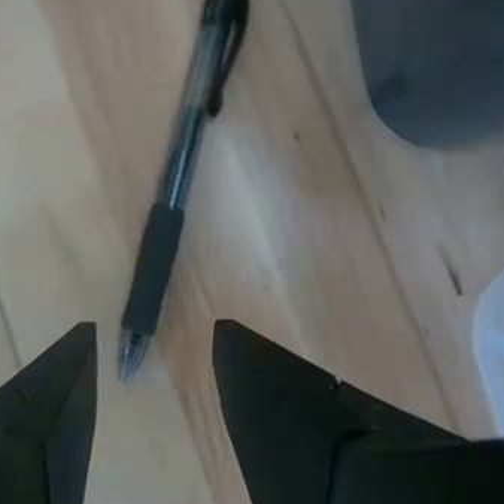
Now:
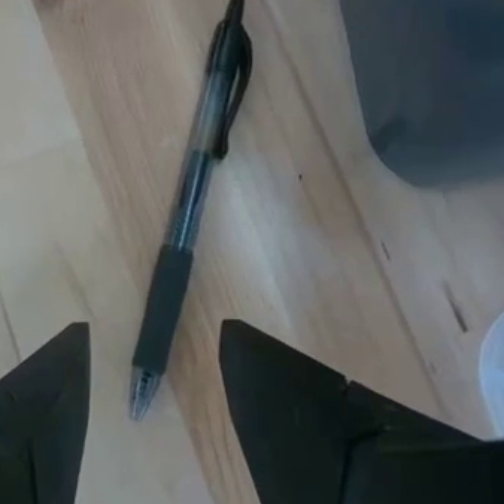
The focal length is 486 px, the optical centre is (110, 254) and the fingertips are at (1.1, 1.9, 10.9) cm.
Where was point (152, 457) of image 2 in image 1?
[141, 419]
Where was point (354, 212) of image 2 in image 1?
[351, 173]
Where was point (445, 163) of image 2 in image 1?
[445, 119]
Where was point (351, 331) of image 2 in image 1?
[344, 294]
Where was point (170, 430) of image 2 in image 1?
[159, 390]
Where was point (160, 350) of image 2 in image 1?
[149, 312]
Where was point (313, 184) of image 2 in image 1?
[310, 144]
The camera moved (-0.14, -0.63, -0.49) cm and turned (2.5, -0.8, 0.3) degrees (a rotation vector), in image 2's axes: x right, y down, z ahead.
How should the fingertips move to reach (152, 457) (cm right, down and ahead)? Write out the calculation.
In image 1: (141, 419)
Lens distortion: small
Corrected for the turn = (141, 419) rotated by (-2.5, 0.8, -0.3) degrees = (149, 443)
Shift in y = 443 − 457 = -14 px
Pixels from centre = 443 − 254 = 189 px
Depth = (focal length × move down − pixels from centre × move ahead) / shift = (486 × (-0.63) − 189 × (-0.49)) / (-14) = (-306.18 − (-92.61)) / (-14) = -213.57 / (-14) = 15.3 cm
Right of the camera = (x − centre x) × depth / focal length = (152 − 110) × 15.3 / 486 = 1.3 cm
Down from the camera = (y − centre y) × depth / focal length = (457 − 254) × 15.3 / 486 = 6.4 cm
From the fingertips = (right, down, depth) − fingertips = (1.3, 6.4, 15.3) − (1.1, 1.9, 10.9) = (0.2, 4.5, 4.4) cm
Between the fingers? no
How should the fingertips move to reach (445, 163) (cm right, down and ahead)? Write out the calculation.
In image 1: (445, 119)
Lens distortion: small
Corrected for the turn = (445, 119) rotated by (-2.5, 0.8, -0.3) degrees = (451, 139)
Shift in y = 139 − 163 = -24 px
Pixels from centre = 139 − 254 = -115 px
Depth = (focal length × move down − pixels from centre × move ahead) / shift = (486 × (-0.63) − (-115) × (-0.49)) / (-24) = (-306.18 − 56.35) / (-24) = -362.53 / (-24) = 15.1 cm
Right of the camera = (x − centre x) × depth / focal length = (445 − 110) × 15.1 / 486 = 10.4 cm
Down from the camera = (y − centre y) × depth / focal length = (163 − 254) × 15.1 / 486 = -2.8 cm
From the fingertips = (right, down, depth) − fingertips = (10.4, -2.8, 15.1) − (1.1, 1.9, 10.9) = (9.3, -4.7, 4.2) cm
Between the fingers? no
